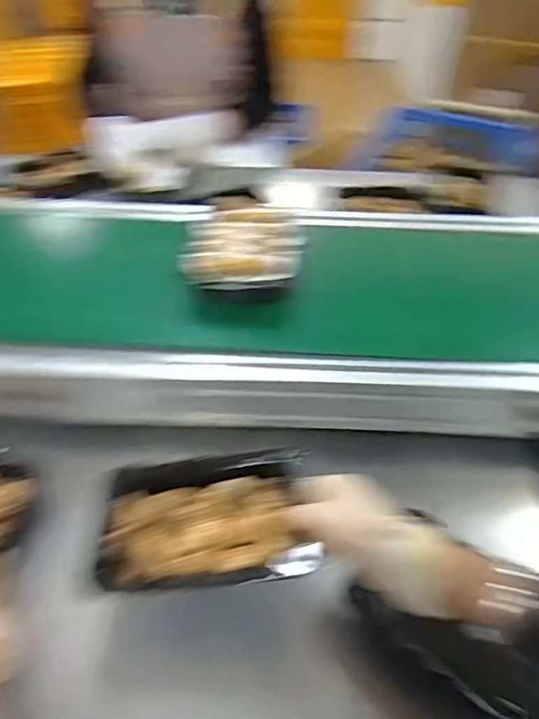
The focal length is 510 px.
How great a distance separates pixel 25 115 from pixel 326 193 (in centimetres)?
103.7

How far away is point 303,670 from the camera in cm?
45.9

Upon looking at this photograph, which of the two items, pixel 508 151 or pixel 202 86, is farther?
pixel 508 151

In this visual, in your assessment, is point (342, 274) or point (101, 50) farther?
point (101, 50)

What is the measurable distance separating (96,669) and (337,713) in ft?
0.70

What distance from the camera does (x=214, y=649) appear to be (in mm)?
459

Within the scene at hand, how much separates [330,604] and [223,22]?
1.18 metres

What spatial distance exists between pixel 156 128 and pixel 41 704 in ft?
3.19

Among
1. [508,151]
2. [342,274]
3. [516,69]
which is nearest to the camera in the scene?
[342,274]

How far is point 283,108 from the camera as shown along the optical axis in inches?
57.50

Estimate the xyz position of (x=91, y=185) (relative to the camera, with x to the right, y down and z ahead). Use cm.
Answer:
(-33.9, -33.1, 96.7)

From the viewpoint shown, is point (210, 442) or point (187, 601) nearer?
point (187, 601)

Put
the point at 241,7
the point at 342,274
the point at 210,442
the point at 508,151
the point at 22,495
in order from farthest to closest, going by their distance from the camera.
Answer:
the point at 508,151
the point at 241,7
the point at 342,274
the point at 210,442
the point at 22,495

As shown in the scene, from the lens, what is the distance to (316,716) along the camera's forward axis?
441 millimetres

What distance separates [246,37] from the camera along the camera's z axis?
1147 mm

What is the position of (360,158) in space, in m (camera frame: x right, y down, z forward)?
(0.294, -0.652, 1.673)

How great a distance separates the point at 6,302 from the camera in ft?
2.68

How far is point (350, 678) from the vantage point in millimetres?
453

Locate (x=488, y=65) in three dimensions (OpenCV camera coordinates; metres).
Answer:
(0.811, -1.087, 1.924)

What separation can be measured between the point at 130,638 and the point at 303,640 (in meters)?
0.16

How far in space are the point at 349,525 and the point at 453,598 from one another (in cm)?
8.5

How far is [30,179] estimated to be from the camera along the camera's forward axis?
0.94 metres

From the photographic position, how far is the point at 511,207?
3.907ft
